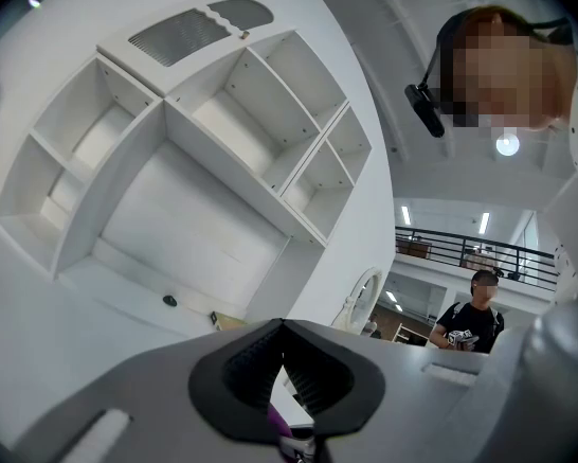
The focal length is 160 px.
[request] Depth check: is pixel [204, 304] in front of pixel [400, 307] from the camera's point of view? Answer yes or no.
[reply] Yes
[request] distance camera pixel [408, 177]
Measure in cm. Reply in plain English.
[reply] The distance between the lens and pixel [408, 177] is 416.9 cm.
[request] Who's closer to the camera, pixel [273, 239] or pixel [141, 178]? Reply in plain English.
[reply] For pixel [273, 239] versus pixel [141, 178], closer to the camera is pixel [141, 178].
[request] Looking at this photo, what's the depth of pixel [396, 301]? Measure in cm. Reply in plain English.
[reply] The picture puts pixel [396, 301] at a depth of 576.5 cm.
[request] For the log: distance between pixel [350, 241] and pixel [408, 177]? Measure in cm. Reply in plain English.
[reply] distance from pixel [350, 241] to pixel [408, 177] is roughly 470.3 cm
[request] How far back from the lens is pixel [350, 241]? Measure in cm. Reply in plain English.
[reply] The picture puts pixel [350, 241] at a depth of 115.9 cm.
